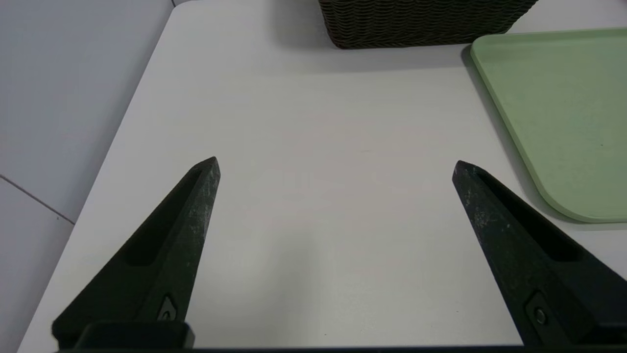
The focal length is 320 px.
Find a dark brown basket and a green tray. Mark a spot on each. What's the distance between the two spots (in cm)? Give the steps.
Dark brown basket: pixel (369, 23), depth ≈ 38.3 cm
Green tray: pixel (554, 72), depth ≈ 37.2 cm
Offset in the image plane ≈ 22.8 cm
Depth offset = 38.3 − 37.2 = 1.1 cm
Distance = √(offset in the image plane² + depth offset²) = √(22.8² + 1.1²) = 22.8 cm
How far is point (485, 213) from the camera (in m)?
0.101
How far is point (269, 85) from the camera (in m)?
0.390
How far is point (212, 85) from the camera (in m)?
0.396
